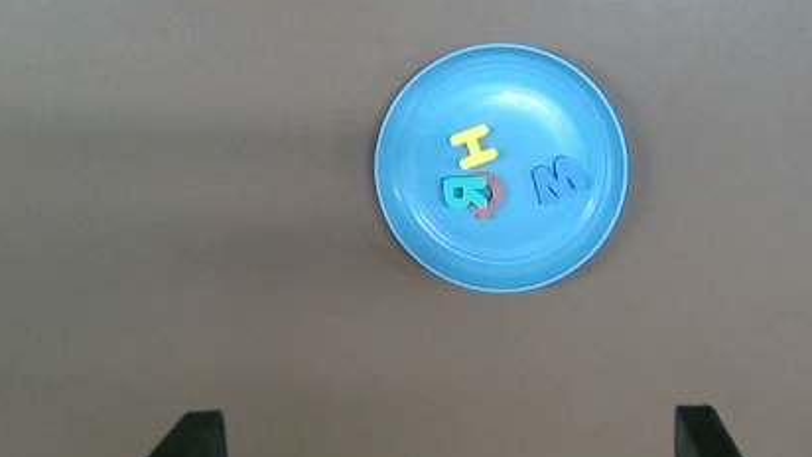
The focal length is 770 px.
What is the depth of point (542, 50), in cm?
60.5
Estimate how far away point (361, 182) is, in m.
0.625
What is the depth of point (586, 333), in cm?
63.4
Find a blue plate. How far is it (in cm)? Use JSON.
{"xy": [501, 146], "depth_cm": 61.0}
